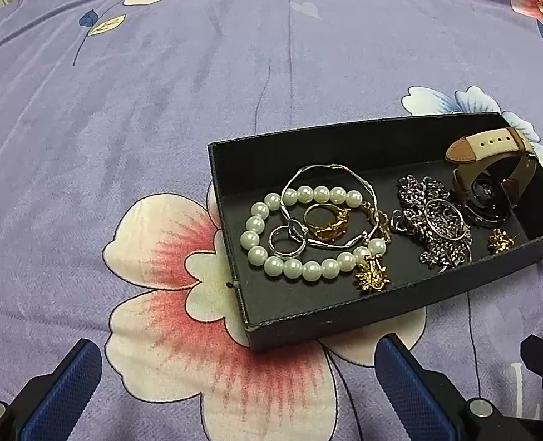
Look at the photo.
<question>From the camera, how far is point column 388, row 213? I need it in inches.</question>
<answer>7.6 in.</answer>
<question>Give the depth of point column 363, row 19 relative to the camera. I need it in inches.</question>
<answer>12.5 in.</answer>
<question>Say which is more distant from the camera: point column 176, row 317 or point column 319, row 113.</question>
<answer>Point column 319, row 113.</answer>
<question>Estimate the distance that separates point column 319, row 113 and point column 173, row 431. I need it in inches.</question>
<answer>8.7 in.</answer>
<question>Give the depth of point column 173, row 431 relative to the camera. I need it in inches.</question>
<answer>5.1 in.</answer>
<question>How much distance separates the camera from point column 119, row 265? I need it in inches.</question>
<answer>6.7 in.</answer>
<question>Depth to point column 391, row 238, please. I need it in inches.</question>
<answer>7.2 in.</answer>
